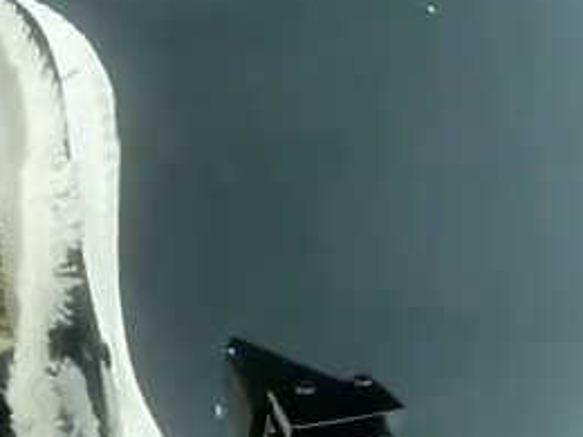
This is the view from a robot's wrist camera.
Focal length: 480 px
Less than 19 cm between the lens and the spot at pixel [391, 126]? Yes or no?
Yes
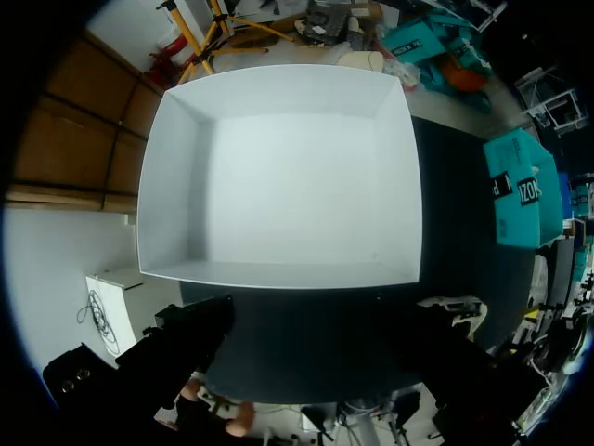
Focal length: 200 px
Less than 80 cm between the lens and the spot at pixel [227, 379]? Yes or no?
Yes
